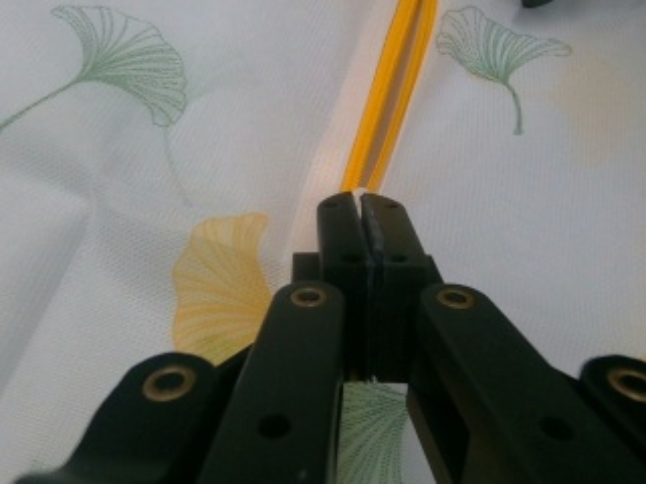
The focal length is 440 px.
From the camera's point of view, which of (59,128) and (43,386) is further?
(59,128)

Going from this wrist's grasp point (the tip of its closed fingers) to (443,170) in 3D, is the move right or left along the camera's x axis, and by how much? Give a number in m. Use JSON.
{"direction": "right", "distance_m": 0.027}

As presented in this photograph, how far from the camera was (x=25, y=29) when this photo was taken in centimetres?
14.7

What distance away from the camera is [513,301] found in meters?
0.128

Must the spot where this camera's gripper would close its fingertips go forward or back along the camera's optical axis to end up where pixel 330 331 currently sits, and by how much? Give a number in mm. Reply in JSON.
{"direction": "back", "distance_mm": 46}

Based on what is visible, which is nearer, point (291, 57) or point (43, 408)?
point (43, 408)

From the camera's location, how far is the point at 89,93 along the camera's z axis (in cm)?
14.1

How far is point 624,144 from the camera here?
150mm

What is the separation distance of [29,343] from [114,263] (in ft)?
0.097

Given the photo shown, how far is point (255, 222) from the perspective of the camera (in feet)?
0.430

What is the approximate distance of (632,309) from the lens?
13.1 cm

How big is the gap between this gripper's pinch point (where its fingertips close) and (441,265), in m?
0.030

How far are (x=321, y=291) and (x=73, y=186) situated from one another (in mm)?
96

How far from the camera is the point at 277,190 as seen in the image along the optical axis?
0.135m

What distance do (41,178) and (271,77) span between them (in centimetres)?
7.9

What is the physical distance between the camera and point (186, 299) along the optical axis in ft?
0.403

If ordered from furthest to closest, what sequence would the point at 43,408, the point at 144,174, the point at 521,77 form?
1. the point at 521,77
2. the point at 144,174
3. the point at 43,408

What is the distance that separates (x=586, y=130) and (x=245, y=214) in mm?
120

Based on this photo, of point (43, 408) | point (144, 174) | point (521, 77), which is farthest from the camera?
point (521, 77)

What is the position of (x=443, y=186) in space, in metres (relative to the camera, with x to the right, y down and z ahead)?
(0.038, -0.018, 0.139)

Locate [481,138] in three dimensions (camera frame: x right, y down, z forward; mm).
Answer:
(53, -35, 145)

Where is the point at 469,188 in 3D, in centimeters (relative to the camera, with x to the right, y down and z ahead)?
(4.7, -1.7, 13.9)

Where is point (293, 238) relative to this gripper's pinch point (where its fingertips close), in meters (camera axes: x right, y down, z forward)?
(-0.020, -0.007, 0.018)

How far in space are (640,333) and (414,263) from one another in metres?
0.096

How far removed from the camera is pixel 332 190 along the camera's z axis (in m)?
0.138

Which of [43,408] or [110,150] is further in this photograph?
[110,150]

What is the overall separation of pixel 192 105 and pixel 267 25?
0.140 ft
